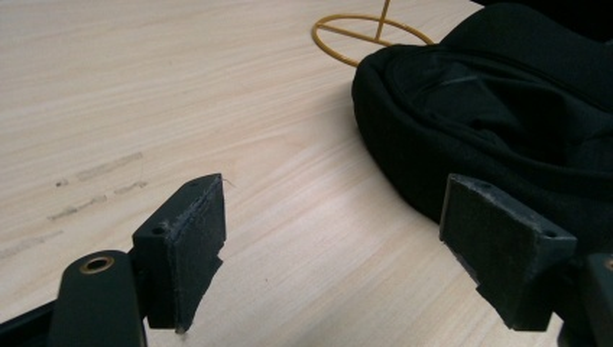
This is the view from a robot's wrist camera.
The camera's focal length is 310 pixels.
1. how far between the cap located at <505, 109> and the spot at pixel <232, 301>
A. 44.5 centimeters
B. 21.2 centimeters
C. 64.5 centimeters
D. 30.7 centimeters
B
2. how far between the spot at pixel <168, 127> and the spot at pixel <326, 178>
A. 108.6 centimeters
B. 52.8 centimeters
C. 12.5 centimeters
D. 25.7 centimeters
C
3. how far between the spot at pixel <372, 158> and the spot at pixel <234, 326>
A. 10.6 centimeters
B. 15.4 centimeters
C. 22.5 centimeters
B
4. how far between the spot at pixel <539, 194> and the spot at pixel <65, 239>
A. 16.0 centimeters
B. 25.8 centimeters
B
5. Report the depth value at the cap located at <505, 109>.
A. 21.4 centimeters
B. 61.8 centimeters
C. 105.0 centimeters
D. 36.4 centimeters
A
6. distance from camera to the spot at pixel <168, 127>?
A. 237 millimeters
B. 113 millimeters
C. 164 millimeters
A
